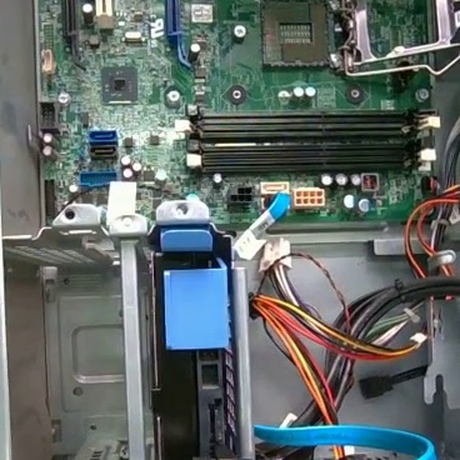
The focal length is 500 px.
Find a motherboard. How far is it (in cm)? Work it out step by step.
Position in the image: (210, 91)
Opposite edges: (40, 105), (430, 105)
Apparent span = 430 - 40 = 390 px
Physical span ~ 24.0 cm
Distance from the camera = focal length * physical span / apparent span = 500 * 24.0 / 390 = 30.8 cm
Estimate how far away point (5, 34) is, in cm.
24.2
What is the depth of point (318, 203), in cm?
29.9
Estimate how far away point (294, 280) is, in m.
0.31
